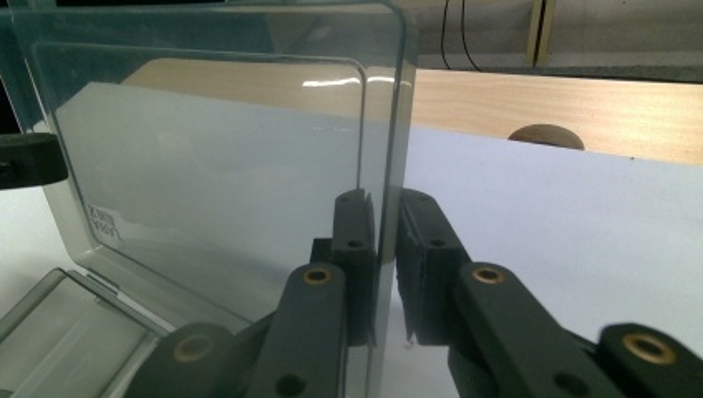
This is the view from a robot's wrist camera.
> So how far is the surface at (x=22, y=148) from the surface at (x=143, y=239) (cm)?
Around 7.1 cm, point to point.
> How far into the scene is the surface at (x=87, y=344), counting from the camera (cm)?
Estimated at 18.0 cm.
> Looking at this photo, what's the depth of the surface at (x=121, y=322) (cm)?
Somewhere near 19.3 cm.
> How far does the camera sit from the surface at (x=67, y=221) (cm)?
It's about 21.5 cm away.
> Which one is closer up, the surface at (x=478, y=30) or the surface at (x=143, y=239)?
The surface at (x=143, y=239) is closer.
